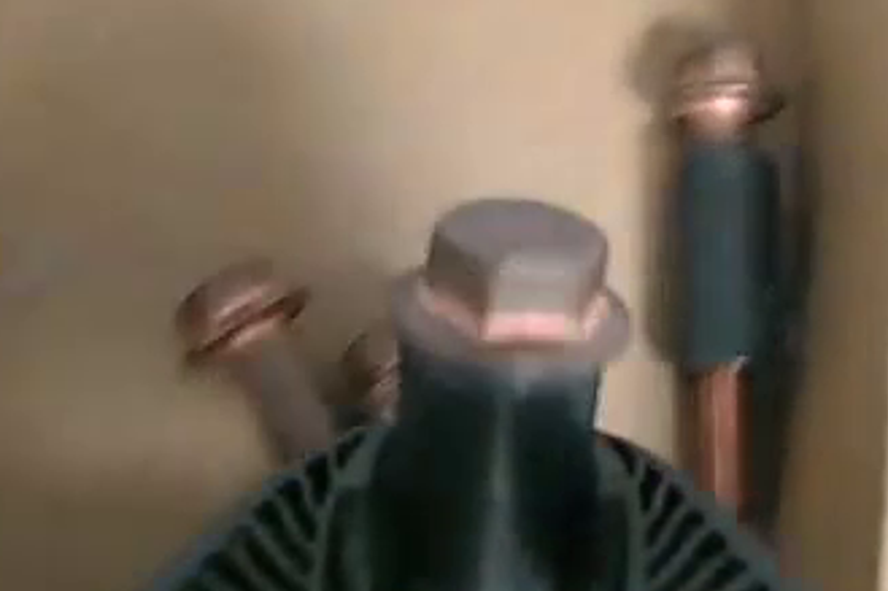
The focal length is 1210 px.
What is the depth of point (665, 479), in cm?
11.4
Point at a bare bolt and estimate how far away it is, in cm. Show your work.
Pixel: (236, 319)
Edges: (206, 281), (334, 420)
Size in pixels = √((334 - 206)² + (420 - 281)²) = 189 px
Real size ≈ 2.8 cm
Depth = focal length × real size / size in pixels = 1210 × 2.8 / 189 = 17.9 cm
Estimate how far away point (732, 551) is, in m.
0.10
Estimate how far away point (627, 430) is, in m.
0.20
